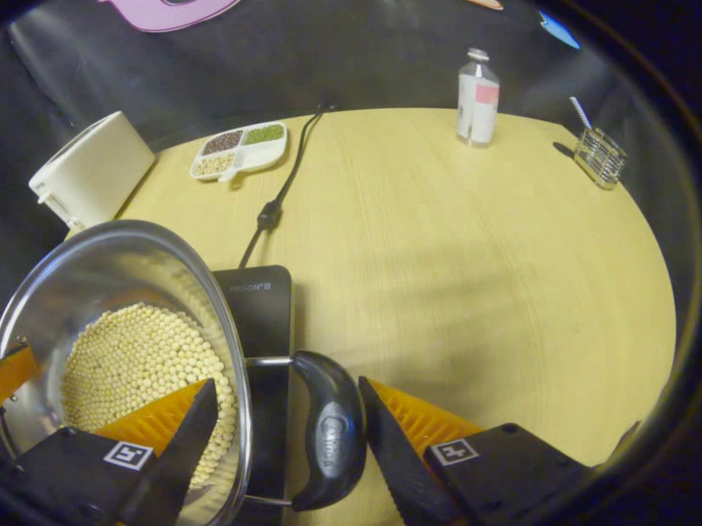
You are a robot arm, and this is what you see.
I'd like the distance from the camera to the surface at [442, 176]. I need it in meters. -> 0.328
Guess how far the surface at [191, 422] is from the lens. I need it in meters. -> 0.084
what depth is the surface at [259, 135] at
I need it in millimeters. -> 378
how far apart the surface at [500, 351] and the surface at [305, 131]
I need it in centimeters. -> 42.2
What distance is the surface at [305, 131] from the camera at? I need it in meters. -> 0.396
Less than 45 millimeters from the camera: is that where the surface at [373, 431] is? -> nope
